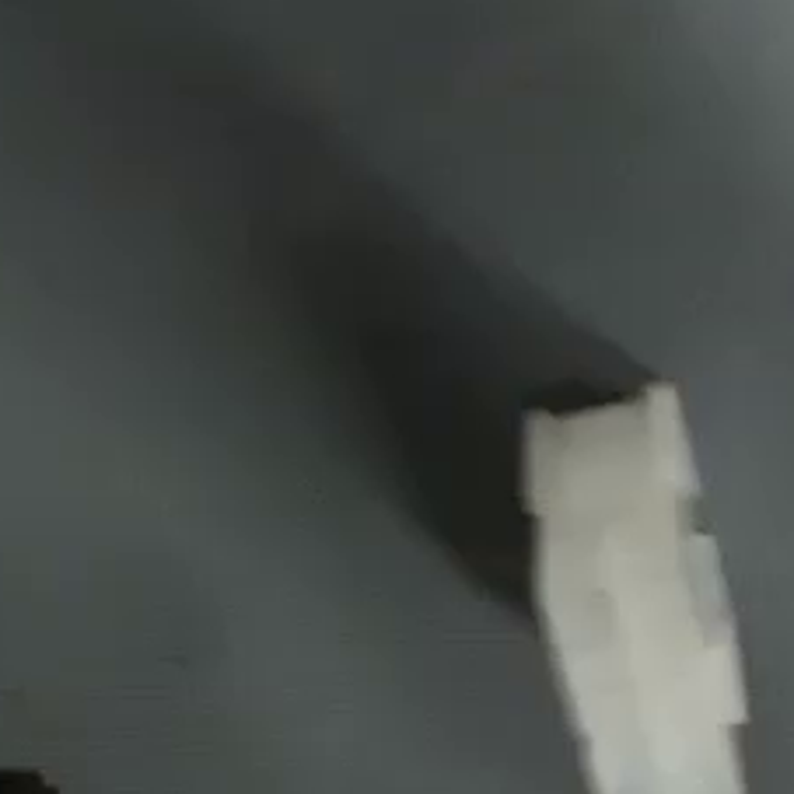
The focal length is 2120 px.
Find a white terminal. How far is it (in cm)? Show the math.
Pixel: (634, 603)
Edges: (548, 637), (726, 598)
Span in pixels = √((726 − 548)² + (637 − 598)²) = 182 px
Real span ≈ 1.3 cm
Distance = focal length × real span ÷ span in pixels = 2120 × 1.3 ÷ 182 = 15.1 cm
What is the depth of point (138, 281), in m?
0.166
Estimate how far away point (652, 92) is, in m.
0.158
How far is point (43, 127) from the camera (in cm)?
16.1
